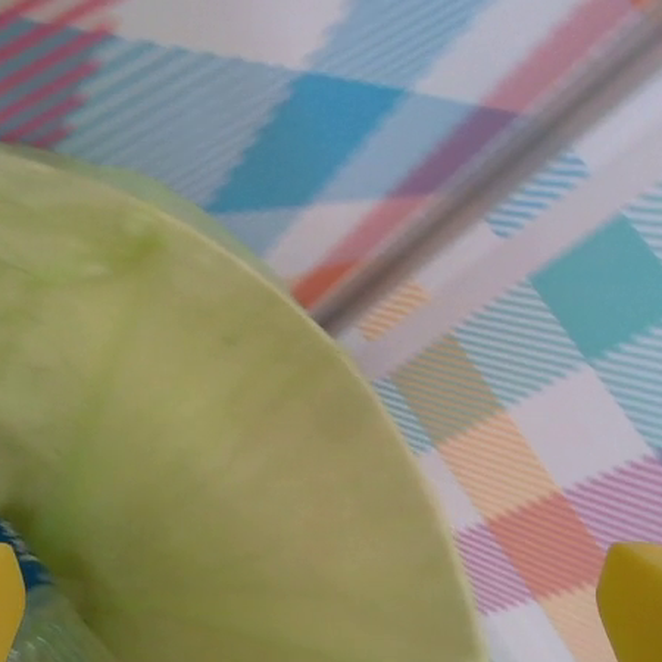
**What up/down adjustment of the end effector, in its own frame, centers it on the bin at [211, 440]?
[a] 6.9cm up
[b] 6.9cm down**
b

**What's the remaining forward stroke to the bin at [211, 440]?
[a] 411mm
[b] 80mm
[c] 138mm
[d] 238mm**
c

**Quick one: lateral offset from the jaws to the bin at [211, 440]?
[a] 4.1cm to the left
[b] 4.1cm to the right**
a

